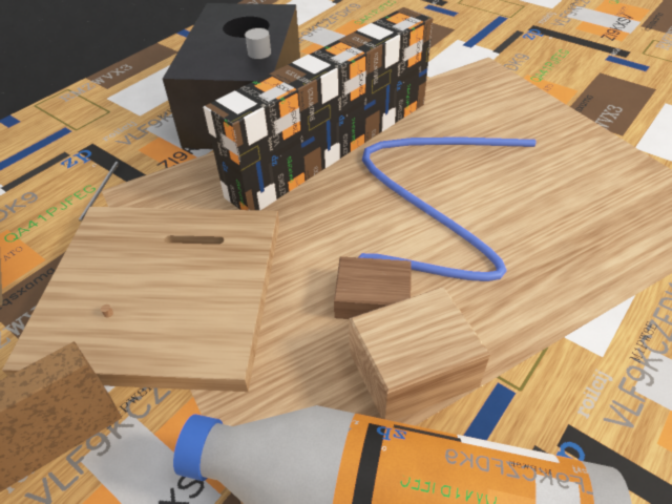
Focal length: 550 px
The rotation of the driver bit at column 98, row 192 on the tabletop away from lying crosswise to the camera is 83°.
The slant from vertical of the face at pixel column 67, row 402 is 0°.
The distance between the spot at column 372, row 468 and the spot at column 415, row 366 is 0.074 m.
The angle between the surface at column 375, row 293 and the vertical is 90°.
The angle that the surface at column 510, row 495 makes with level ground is 2°.
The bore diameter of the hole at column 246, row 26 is 0.044 m.
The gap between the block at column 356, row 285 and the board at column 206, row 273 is 0.049 m.
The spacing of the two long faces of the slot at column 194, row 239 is 0.008 m.
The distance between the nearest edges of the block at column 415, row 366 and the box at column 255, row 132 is 0.149 m.
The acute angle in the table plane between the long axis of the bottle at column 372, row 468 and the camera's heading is 75°.
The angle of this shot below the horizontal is 47°.
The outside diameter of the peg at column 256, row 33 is 0.020 m.
